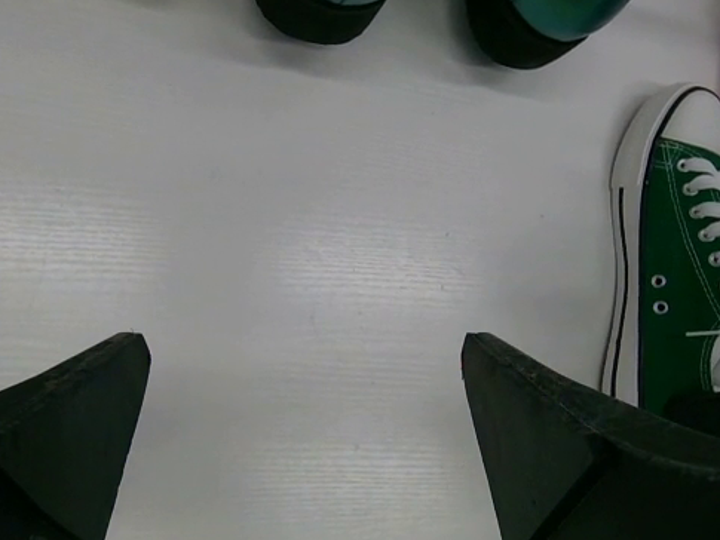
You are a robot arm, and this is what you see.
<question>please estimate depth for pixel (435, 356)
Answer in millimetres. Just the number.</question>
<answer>374</answer>
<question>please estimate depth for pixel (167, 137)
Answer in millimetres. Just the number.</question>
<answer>322</answer>
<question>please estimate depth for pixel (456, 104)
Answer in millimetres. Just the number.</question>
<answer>394</answer>
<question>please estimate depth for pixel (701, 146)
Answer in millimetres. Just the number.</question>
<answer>415</answer>
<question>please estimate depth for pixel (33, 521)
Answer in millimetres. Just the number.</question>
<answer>91</answer>
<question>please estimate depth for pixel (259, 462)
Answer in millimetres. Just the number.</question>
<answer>326</answer>
